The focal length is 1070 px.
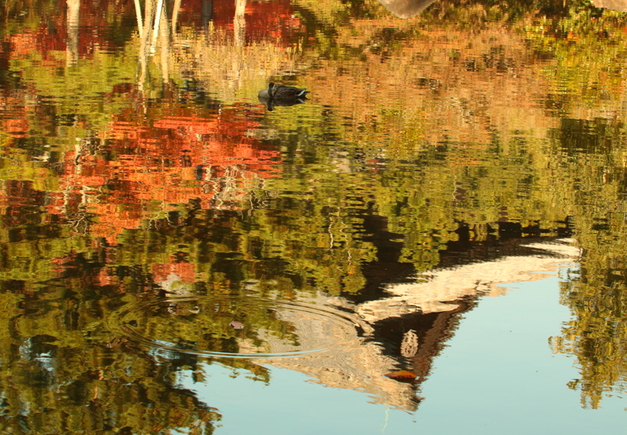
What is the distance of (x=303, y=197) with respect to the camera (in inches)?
345

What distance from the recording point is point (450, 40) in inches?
765

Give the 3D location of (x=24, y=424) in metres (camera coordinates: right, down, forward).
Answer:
(-1.31, 0.94, 4.85)

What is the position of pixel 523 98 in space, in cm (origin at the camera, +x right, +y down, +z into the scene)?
(274, -155, 1390)

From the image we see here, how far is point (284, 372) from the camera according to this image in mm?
5490

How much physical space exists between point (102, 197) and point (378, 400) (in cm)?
394

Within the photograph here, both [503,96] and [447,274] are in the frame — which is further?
[503,96]

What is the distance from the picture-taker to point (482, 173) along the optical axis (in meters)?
9.82

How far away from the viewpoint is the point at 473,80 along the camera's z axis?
15.1 metres

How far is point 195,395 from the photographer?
16.9 feet

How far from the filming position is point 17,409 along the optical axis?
4969mm

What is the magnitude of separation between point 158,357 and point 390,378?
1200mm

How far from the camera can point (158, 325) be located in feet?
19.5

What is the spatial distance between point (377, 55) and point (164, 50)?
3.34m

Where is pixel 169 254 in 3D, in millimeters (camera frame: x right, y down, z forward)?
(-965, 247, 7157)

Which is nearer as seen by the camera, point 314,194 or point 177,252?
point 177,252

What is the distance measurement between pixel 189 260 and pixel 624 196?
4206 millimetres

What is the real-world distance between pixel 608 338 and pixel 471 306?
2.90ft

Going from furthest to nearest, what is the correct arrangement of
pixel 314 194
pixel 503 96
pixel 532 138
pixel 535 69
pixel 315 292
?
pixel 535 69 > pixel 503 96 > pixel 532 138 > pixel 314 194 > pixel 315 292

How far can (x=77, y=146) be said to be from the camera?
10052 mm

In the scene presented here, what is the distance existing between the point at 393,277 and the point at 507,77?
9.16 metres

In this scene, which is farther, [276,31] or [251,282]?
[276,31]

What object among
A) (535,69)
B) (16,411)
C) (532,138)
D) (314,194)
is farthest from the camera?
(535,69)
